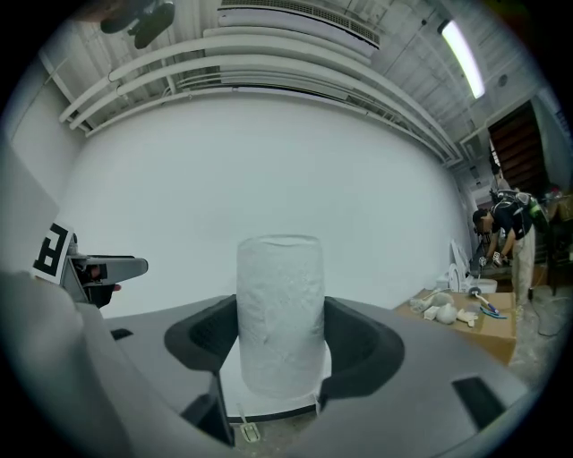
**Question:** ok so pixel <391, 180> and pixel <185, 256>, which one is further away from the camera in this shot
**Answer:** Pixel <391, 180>.

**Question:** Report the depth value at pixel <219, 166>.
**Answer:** 70.1 cm.

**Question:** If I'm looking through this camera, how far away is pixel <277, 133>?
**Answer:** 84.1 cm.

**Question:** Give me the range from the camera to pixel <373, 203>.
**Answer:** 88.7 cm.

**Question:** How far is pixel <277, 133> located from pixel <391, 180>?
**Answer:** 106.1 cm.

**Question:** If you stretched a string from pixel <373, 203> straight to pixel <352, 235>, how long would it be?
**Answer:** 34.5 cm.

